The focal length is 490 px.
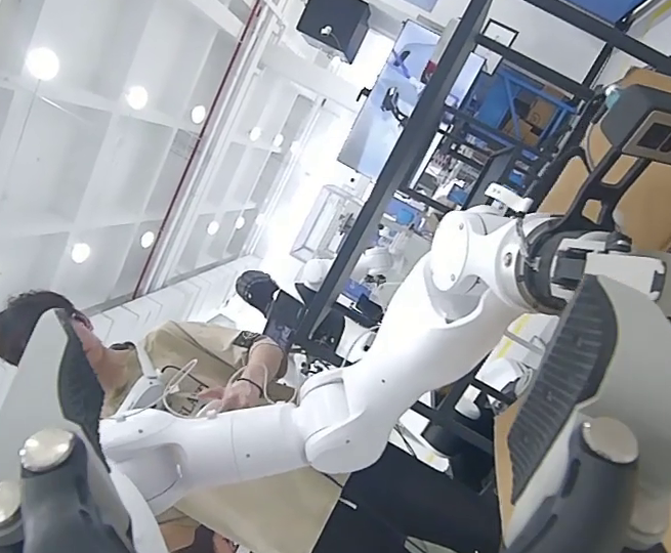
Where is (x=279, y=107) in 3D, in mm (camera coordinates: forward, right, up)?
(6168, -778, 2011)

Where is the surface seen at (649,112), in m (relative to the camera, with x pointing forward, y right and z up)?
(0.280, 0.180, 0.091)

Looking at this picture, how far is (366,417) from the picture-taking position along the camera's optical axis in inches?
21.42

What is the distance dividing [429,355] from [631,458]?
1.371 feet

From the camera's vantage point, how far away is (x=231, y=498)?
0.955 meters

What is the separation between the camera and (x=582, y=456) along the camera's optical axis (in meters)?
0.072

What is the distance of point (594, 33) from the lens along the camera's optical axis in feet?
2.751

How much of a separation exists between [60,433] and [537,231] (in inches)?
13.24

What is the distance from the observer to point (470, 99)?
135.44 inches

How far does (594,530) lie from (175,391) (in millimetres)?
1096

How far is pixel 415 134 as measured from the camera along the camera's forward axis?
95.2cm

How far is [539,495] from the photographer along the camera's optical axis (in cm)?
7.4

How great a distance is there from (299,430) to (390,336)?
0.568ft

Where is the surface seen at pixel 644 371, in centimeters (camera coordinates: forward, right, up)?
(7.7, 4.7, -1.6)

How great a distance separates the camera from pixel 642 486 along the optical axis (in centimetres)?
7.3

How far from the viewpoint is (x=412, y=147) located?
0.981m
